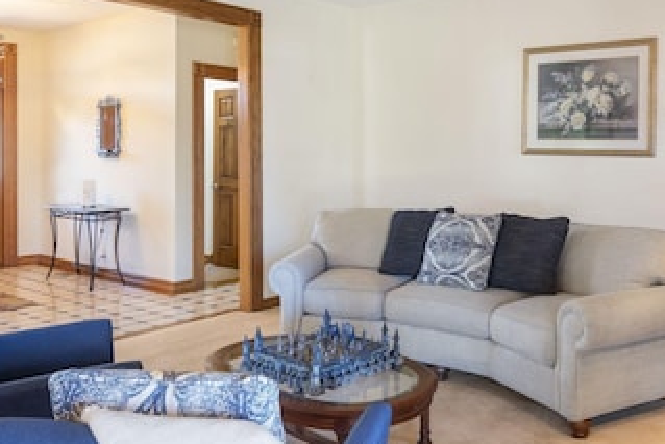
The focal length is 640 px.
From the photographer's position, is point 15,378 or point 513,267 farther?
point 513,267

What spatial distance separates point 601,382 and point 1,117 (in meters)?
7.12

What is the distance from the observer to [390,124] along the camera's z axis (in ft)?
18.5

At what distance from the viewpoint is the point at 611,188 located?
4194 millimetres

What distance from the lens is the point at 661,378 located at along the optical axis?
2.83 m

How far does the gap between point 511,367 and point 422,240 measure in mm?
1117

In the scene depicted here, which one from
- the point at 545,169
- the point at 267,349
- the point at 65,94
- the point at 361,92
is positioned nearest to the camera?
the point at 267,349

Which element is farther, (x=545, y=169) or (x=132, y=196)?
(x=132, y=196)

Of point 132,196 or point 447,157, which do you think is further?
point 132,196

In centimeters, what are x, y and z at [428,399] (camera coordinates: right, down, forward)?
(36, 64, 236)

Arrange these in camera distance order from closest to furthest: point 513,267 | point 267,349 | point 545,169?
point 267,349 → point 513,267 → point 545,169

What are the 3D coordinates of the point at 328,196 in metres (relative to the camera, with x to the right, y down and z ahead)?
(0.00, -0.23, 5.75)

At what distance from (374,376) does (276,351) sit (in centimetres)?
44

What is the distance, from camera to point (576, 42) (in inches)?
169

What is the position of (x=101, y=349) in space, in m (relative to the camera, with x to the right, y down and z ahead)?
(-0.85, 0.47, 2.69)

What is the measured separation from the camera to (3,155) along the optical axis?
7738 mm

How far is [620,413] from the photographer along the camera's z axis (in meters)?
2.94

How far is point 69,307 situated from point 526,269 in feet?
12.7

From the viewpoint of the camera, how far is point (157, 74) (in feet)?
20.5

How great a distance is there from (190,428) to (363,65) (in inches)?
198

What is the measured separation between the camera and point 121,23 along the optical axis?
21.7 ft

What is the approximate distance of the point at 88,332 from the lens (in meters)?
2.68

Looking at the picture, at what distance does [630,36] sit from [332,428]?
10.9ft
